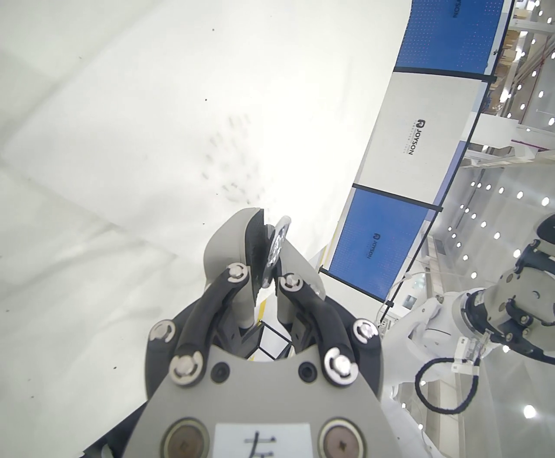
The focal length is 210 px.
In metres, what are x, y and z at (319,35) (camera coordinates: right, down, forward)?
(0.048, -0.191, 0.193)

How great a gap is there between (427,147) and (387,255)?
1443 mm

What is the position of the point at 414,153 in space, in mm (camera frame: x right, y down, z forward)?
(1719, -909, 2406)

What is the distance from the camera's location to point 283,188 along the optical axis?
25.8cm

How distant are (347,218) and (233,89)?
3.170 meters

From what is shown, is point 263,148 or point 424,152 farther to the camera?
point 424,152

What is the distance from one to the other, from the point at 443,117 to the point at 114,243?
310.7 cm

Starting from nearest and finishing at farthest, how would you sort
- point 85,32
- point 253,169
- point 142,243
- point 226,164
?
point 85,32 < point 142,243 < point 226,164 < point 253,169

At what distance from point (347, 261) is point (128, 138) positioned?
343.6 cm

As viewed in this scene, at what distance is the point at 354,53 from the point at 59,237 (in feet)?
1.201

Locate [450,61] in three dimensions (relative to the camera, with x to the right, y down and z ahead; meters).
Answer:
(1.893, -1.768, 1.967)

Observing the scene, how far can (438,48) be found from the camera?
199.4cm

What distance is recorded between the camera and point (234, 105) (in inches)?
5.86

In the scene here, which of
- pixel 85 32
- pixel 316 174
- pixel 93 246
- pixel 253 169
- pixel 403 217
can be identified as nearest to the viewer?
pixel 85 32

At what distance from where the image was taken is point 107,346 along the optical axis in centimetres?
14.8

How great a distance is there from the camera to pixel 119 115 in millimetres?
97

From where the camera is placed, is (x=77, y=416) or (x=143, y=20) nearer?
(x=143, y=20)

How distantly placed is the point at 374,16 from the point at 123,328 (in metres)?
0.472

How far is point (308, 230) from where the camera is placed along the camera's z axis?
0.411 m

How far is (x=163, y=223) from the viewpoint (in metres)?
0.143

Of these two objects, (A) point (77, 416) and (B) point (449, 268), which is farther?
(B) point (449, 268)

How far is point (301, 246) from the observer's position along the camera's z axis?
423mm

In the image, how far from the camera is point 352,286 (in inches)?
130.64
